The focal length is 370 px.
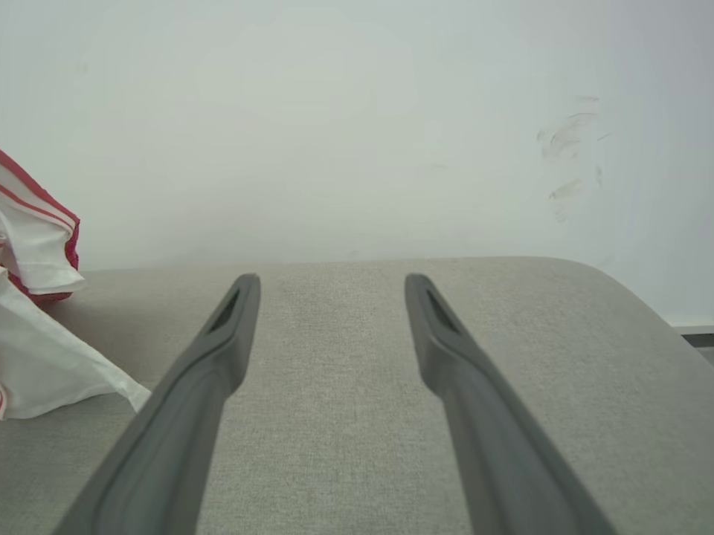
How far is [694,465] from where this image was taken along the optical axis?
0.803 ft

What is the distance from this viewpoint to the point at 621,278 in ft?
2.311

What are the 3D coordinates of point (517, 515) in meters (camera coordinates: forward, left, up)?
(0.055, -0.024, -0.037)

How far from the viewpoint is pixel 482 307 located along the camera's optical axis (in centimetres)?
38.1

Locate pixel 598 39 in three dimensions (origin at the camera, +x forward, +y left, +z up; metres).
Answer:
(0.508, -0.334, 0.316)

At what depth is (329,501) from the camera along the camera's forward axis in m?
0.218

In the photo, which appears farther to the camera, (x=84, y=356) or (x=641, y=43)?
(x=641, y=43)

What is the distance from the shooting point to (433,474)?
234mm

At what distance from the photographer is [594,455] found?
24.9 cm

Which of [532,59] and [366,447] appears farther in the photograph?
[532,59]

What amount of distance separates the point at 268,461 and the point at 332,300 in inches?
7.20

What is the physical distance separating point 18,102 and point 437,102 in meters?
0.665

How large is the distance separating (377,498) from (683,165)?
70.5 cm

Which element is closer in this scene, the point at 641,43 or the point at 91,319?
the point at 91,319

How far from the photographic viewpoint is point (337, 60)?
0.512 metres

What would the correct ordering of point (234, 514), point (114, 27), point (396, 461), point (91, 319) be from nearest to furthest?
1. point (234, 514)
2. point (396, 461)
3. point (91, 319)
4. point (114, 27)

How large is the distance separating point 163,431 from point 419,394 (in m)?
0.249

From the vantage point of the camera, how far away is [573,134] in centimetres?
57.0

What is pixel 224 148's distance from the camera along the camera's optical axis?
1.860 ft

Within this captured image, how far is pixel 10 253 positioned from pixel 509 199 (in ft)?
2.089

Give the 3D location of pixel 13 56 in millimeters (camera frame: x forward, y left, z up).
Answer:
(486, 525, 325)

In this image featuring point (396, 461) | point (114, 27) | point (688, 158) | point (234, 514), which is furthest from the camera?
point (688, 158)

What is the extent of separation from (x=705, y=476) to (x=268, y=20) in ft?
2.103
